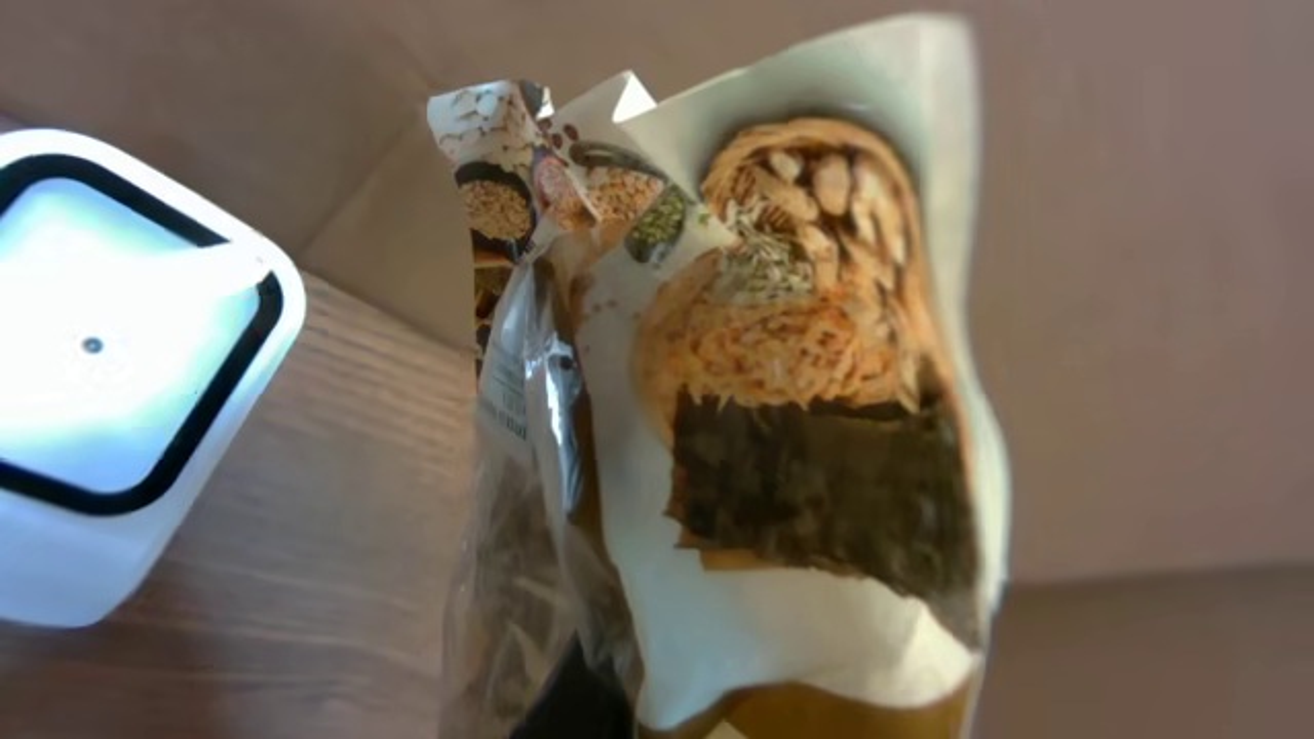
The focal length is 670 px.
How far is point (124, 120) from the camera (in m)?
0.255
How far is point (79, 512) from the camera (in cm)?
17.7
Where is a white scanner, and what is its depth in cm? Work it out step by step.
Location: (103, 370)
Edge pixels: (152, 169), (152, 567)
Span in the image = 567 - 169 = 398 px
Physical span ≈ 11.5 cm
Depth = focal length * physical span / span in the image = 670 * 11.5 / 398 = 19.4 cm
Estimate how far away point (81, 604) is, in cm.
21.5
